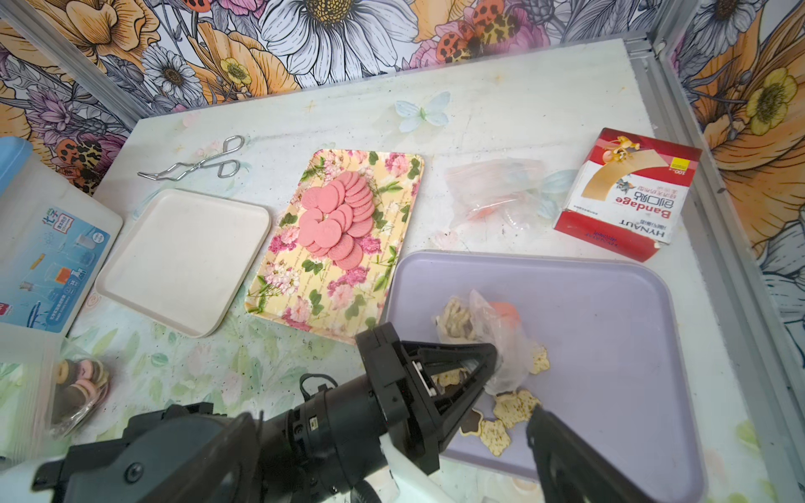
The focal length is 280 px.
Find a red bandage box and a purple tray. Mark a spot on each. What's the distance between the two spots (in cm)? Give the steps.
Red bandage box: at (621, 210), depth ≈ 31.9 cm
Purple tray: at (596, 309), depth ≈ 32.0 cm
Difference across the image ≈ 10.9 cm
Depth difference = 32.0 - 31.9 = 0.1 cm
Straight-line distance = √(difference across the image² + depth difference²) = √(10.9² + 0.1²) = 10.9 cm
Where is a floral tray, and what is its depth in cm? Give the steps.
Pixel: (328, 301)
Edges: (305, 330), (360, 150)
Size in the image = √((360 - 305)² + (330 - 150)²) = 188 px
Actual size ≈ 29.1 cm
Depth = focal length · actual size / size in the image = 280 · 29.1 / 188 = 43.3 cm
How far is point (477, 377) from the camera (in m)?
0.21
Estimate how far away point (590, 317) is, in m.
0.32
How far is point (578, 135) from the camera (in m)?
0.42
